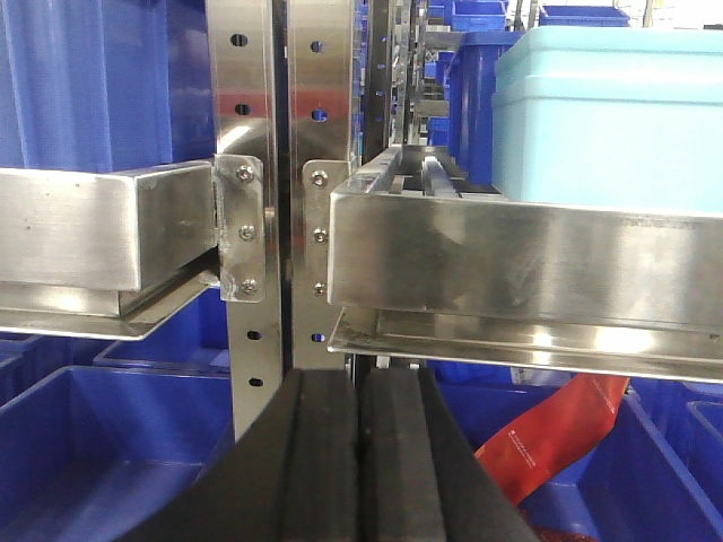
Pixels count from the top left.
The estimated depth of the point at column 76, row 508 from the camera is 85 centimetres.
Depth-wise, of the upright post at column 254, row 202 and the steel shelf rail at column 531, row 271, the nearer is the steel shelf rail.
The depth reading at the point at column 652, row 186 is 40 centimetres.
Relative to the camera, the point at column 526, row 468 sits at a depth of 83 centimetres.
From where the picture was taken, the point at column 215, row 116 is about 42 centimetres away.
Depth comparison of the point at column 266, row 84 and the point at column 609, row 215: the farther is the point at column 266, row 84.
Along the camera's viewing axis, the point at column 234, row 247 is 46 centimetres out.
